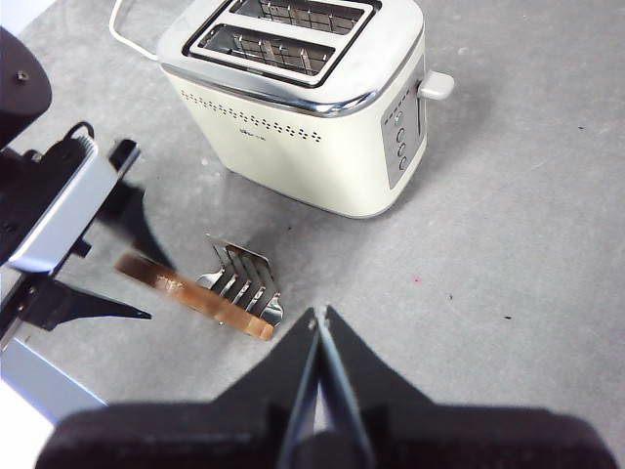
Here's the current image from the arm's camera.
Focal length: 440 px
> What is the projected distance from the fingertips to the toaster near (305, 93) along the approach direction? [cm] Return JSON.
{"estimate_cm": 26.4}
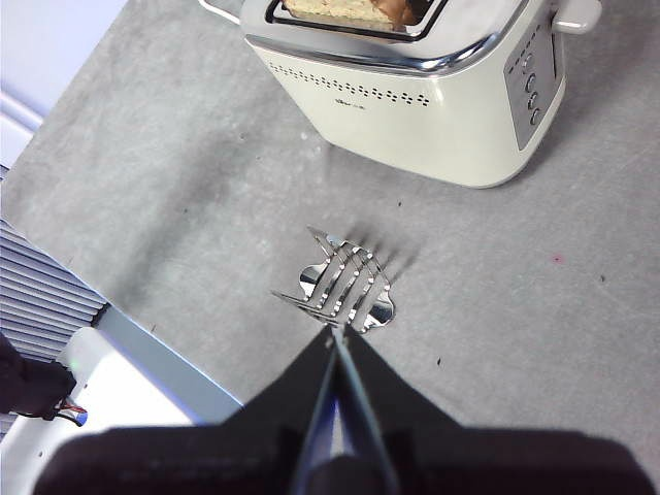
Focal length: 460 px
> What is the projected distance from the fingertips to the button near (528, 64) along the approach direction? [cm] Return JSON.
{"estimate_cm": 25.1}
